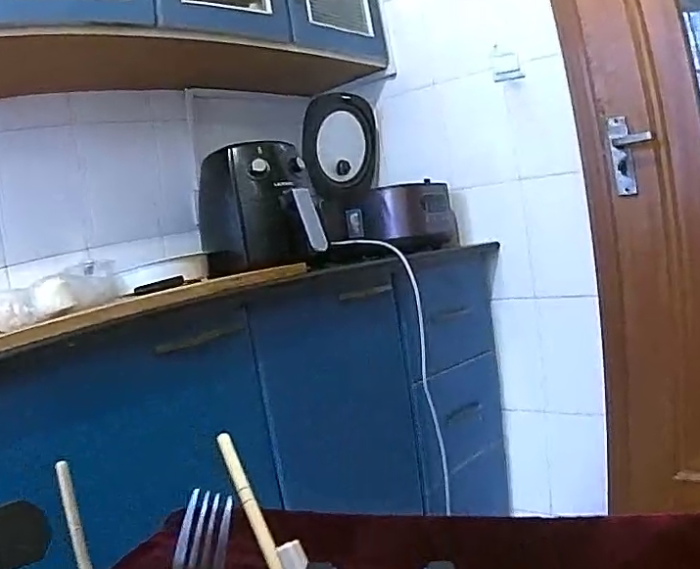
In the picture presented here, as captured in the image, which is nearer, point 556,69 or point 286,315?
point 286,315

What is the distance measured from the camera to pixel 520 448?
4.994ft

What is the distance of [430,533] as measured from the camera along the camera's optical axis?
1.400 ft

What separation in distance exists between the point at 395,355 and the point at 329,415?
0.22m

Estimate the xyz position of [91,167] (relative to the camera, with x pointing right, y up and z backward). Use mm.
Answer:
(-581, 290, -1272)

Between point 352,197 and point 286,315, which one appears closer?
point 286,315

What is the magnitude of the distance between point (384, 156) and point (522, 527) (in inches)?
54.43

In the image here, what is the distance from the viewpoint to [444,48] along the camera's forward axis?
59.44 inches

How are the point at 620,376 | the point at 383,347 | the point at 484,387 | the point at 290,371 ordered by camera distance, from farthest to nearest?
the point at 484,387, the point at 620,376, the point at 383,347, the point at 290,371

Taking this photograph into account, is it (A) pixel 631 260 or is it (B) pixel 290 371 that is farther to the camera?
(A) pixel 631 260

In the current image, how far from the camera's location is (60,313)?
973 mm

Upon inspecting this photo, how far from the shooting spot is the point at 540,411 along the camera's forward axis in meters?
1.48

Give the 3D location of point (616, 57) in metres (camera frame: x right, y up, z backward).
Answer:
(0.580, 0.546, -1.205)

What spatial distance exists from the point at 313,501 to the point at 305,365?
0.793 ft

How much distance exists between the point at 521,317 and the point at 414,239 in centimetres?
34.7

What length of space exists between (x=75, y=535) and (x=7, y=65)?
3.504 feet

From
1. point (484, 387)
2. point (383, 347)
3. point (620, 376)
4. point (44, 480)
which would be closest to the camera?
point (44, 480)

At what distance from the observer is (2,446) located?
626 mm

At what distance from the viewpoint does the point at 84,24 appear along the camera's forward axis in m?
0.96

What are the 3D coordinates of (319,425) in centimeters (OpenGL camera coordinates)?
(-5.4, -24.6, -103.4)

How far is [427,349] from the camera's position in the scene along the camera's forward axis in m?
1.29

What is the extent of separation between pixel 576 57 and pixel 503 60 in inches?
7.80

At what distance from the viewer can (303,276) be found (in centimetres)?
100.8
